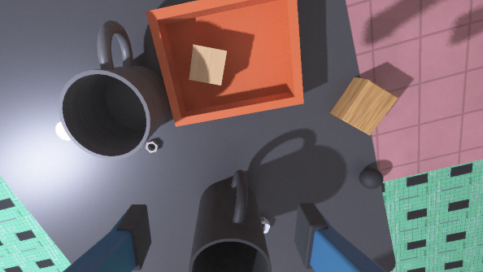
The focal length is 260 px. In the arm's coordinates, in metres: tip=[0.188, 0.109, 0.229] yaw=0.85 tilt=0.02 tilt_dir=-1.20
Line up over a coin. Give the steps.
Coin: pixel (61, 132)
Where the gripper would land: (223, 123)
Error right in the image ≈ -0.188 m
Error up in the image ≈ -0.009 m
Image right, in the arm's axes = (cos(yaw), sin(yaw)) = (cos(0.85), sin(0.85)) = (0.660, 0.751)
Image up, in the arm's axes = (-sin(yaw), cos(yaw)) = (-0.751, 0.660)
Move = error right · image right + error up · image up = -0.188 · (0.660, 0.751) + (-0.009) · (-0.751, 0.660) = (-0.117, -0.147) m
New position = tip + move = (0.188, 0.109) + (-0.117, -0.147) = (0.071, -0.038) m
Distance to move = √((-0.117)² + (-0.147)²) = 0.188 m
Lined up before the move (within 0.02 m)? 0.188 ≥ 0.02, so no
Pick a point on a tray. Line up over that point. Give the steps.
Tray: pixel (250, 46)
Where the gripper would land: (223, 123)
Error right in the image ≈ 0.027 m
Error up in the image ≈ 0.080 m
Image right, in the arm's axes = (cos(yaw), sin(yaw)) = (cos(0.85), sin(0.85)) = (0.660, 0.751)
Image up, in the arm's axes = (-sin(yaw), cos(yaw)) = (-0.751, 0.660)
Move = error right · image right + error up · image up = 0.027 · (0.660, 0.751) + 0.080 · (-0.751, 0.660) = (-0.042, 0.073) m
New position = tip + move = (0.188, 0.109) + (-0.042, 0.073) = (0.146, 0.182) m
Distance to move = √((-0.042)² + 0.073²) = 0.084 m
Lined up before the move (within 0.02 m)? 0.084 ≥ 0.02, so no
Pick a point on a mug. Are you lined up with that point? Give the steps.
Mug: pixel (111, 103)
Where the gripper would land: (223, 123)
Error right in the image ≈ -0.123 m
Error up in the image ≈ 0.023 m
Image right, in the arm's axes = (cos(yaw), sin(yaw)) = (cos(0.85), sin(0.85)) = (0.660, 0.751)
Image up, in the arm's axes = (-sin(yaw), cos(yaw)) = (-0.751, 0.660)
Move = error right · image right + error up · image up = -0.123 · (0.660, 0.751) + 0.023 · (-0.751, 0.660) = (-0.098, -0.077) m
New position = tip + move = (0.188, 0.109) + (-0.098, -0.077) = (0.090, 0.032) m
Distance to move = √((-0.098)² + (-0.077)²) = 0.125 m
Lined up (within 0.02 m)? 0.125 ≥ 0.02, so no
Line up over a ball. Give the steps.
Ball: pixel (371, 178)
Where the gripper would land: (223, 123)
Error right in the image ≈ 0.168 m
Error up in the image ≈ -0.061 m
Image right, in the arm's axes = (cos(yaw), sin(yaw)) = (cos(0.85), sin(0.85)) = (0.660, 0.751)
Image up, in the arm's axes = (-sin(yaw), cos(yaw)) = (-0.751, 0.660)
Move = error right · image right + error up · image up = 0.168 · (0.660, 0.751) + (-0.061) · (-0.751, 0.660) = (0.157, 0.086) m
New position = tip + move = (0.188, 0.109) + (0.157, 0.086) = (0.345, 0.195) m
Distance to move = √(0.157² + 0.086²) = 0.179 m
Lined up before the move (within 0.02 m)? 0.179 ≥ 0.02, so no
